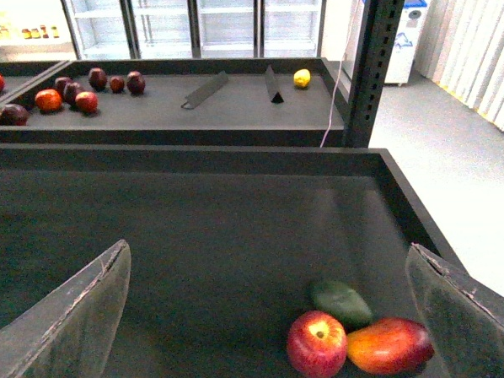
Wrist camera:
left or right of the gripper, the apple?
Answer:
Right.
left or right of the gripper, the orange-red fruit?
Answer:
Right.
Does the TCP fall short of the orange-red fruit after 400 millimetres along its heading?
Answer:
Nope.
